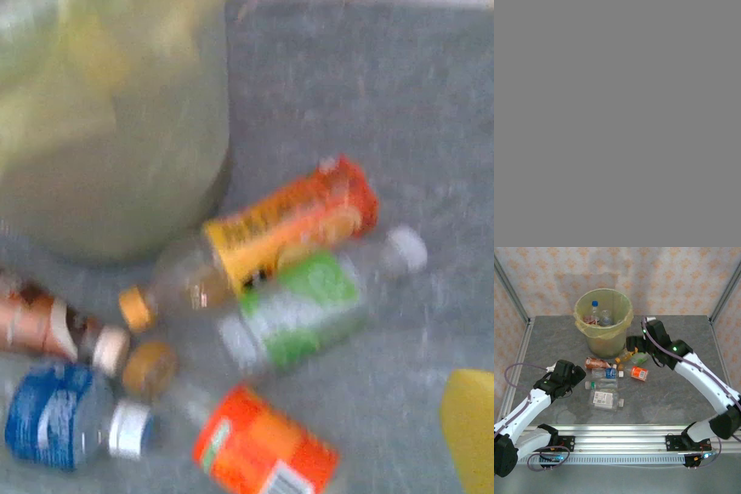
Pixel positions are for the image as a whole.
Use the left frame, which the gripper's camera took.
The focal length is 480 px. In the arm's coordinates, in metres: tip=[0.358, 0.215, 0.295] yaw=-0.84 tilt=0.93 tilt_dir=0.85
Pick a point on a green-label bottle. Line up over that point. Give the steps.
Green-label bottle: at (296, 307)
Spot straight below the gripper: (264, 429)
Offset right in the picture ≈ 0.026 m
Offset up in the picture ≈ 0.074 m
Picture right, in the arm's axes = (cos(yaw), sin(yaw)) = (cos(-0.84), sin(-0.84)) = (0.667, -0.745)
Picture up, in the arm's axes = (-sin(yaw), cos(yaw)) = (0.745, 0.667)
Move = offset right × picture right + offset up × picture up = 0.026 × (0.667, -0.745) + 0.074 × (0.745, 0.667) = (0.072, 0.030) m
New position = tip + move = (0.358, 0.215) + (0.072, 0.030) = (0.430, 0.245) m
Distance to move = √(0.072² + 0.030²) = 0.078 m
Lined up before the move (within 0.02 m)? 0.078 ≥ 0.02, so no
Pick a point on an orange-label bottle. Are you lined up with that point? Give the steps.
Orange-label bottle: at (296, 222)
Spot straight below the gripper: (264, 429)
Offset right in the picture ≈ 0.032 m
Offset up in the picture ≈ 0.136 m
Picture right, in the arm's axes = (cos(yaw), sin(yaw)) = (cos(-0.84), sin(-0.84)) = (0.667, -0.745)
Picture up, in the arm's axes = (-sin(yaw), cos(yaw)) = (0.745, 0.667)
Move = offset right × picture right + offset up × picture up = 0.032 × (0.667, -0.745) + 0.136 × (0.745, 0.667) = (0.123, 0.067) m
New position = tip + move = (0.358, 0.215) + (0.123, 0.067) = (0.481, 0.282) m
Distance to move = √(0.123² + 0.067²) = 0.140 m
Lined up (within 0.02 m)? 0.140 ≥ 0.02, so no
